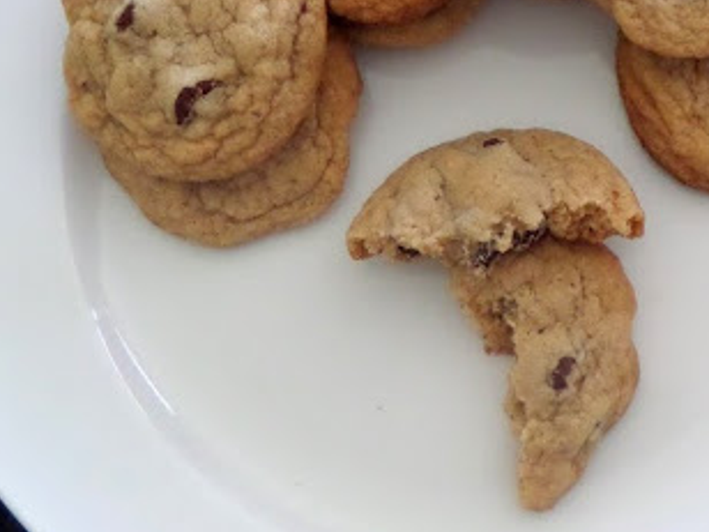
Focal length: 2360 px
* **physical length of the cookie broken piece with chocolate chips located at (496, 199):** 6 cm
